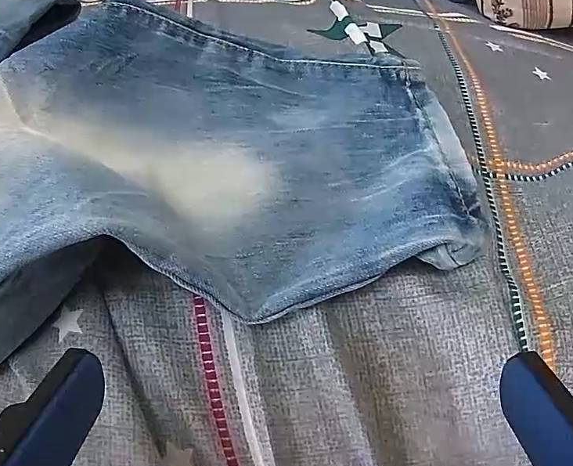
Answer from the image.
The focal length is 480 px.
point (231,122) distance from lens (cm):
25.6
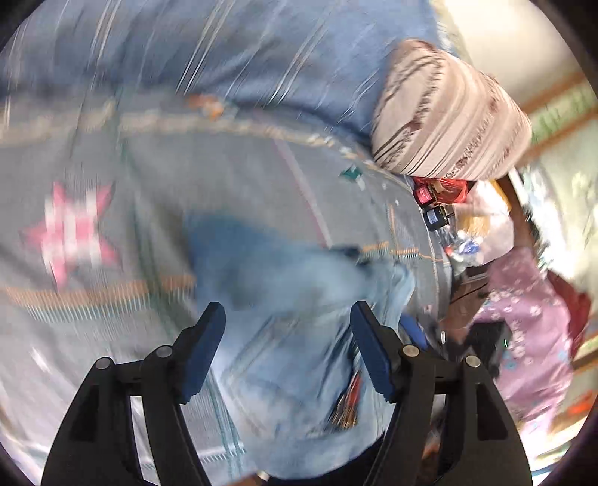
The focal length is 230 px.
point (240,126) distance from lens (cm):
28.6
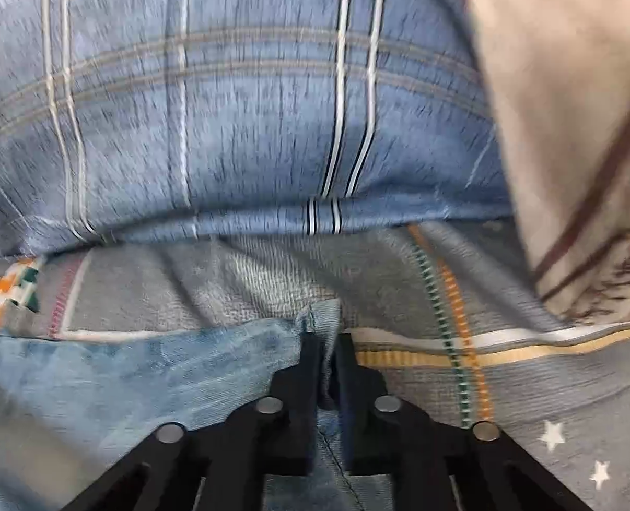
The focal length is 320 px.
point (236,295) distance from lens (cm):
12.2
